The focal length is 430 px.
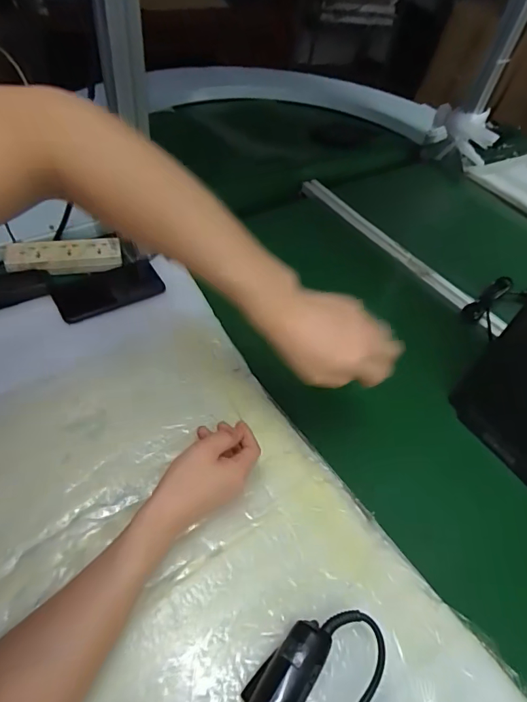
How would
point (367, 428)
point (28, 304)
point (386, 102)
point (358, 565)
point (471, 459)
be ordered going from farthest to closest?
point (386, 102) → point (367, 428) → point (471, 459) → point (28, 304) → point (358, 565)

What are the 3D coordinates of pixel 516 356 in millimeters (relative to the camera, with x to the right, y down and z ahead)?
(317, 7, 537)

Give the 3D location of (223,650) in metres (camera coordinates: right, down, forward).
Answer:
(-0.037, 0.280, 0.401)

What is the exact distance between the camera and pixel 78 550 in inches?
17.49

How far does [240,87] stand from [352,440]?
108.2 cm

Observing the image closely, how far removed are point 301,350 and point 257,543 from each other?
22.3cm

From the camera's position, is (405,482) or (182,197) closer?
(182,197)

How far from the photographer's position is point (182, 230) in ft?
1.148

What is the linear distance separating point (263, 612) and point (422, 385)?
48.8 centimetres

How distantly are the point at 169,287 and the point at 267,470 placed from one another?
0.333 metres

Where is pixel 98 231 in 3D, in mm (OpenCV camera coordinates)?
(-295, -214, 766)

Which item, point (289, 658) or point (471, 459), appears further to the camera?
point (471, 459)

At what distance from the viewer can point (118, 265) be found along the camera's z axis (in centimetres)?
69.9

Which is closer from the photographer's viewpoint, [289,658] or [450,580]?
[289,658]

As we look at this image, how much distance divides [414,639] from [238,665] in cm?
17.3

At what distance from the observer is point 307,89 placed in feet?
4.320

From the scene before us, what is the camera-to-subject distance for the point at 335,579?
1.470ft

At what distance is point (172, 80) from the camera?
123.4 centimetres

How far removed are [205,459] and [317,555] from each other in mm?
165

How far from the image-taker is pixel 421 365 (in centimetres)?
79.0

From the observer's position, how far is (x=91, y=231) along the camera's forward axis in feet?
2.476

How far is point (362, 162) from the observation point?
1.152 meters

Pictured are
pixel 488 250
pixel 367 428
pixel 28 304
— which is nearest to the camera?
pixel 28 304
